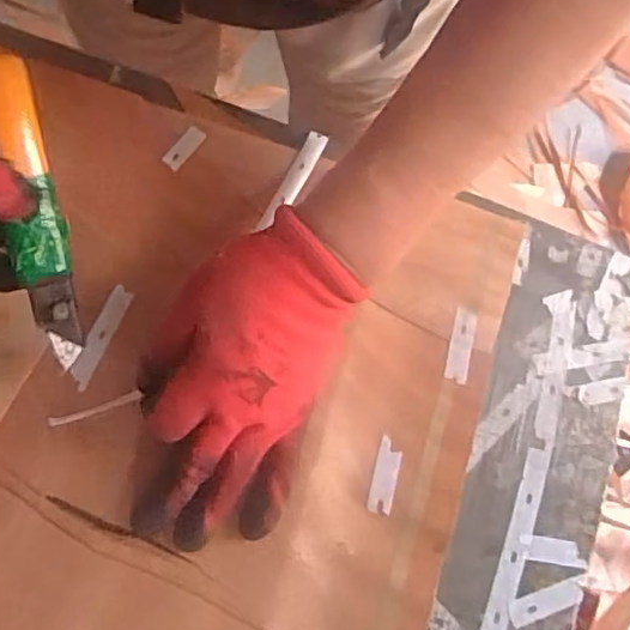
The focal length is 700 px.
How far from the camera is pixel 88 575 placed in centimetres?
38.0

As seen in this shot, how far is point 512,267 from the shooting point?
0.451 metres

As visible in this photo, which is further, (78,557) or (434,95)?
(78,557)

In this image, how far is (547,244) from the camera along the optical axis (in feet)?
1.557

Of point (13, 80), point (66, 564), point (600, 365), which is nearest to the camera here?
point (13, 80)

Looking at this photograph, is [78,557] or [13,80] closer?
[13,80]

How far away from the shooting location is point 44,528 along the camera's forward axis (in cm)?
38.4

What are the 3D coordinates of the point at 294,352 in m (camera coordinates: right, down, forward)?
(-0.011, 0.018, 0.358)

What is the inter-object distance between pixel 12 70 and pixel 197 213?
0.143 m

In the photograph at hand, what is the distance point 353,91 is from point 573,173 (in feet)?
2.639

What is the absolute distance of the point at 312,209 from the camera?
0.356 metres

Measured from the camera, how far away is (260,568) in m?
0.391

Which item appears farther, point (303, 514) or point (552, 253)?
point (552, 253)

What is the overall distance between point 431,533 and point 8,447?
0.241 m

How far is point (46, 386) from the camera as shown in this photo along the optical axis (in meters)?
0.400

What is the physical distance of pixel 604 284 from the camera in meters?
0.472

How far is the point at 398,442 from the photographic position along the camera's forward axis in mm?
415

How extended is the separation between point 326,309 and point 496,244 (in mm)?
142

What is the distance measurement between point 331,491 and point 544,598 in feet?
0.418

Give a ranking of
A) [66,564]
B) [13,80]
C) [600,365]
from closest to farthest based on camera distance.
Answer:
[13,80]
[66,564]
[600,365]

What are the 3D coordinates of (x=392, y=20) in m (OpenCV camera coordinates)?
(0.057, -0.219, 0.511)

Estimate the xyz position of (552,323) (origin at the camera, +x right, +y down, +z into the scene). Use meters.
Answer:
(0.147, 0.004, 0.451)

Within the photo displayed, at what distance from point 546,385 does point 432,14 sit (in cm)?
29.5
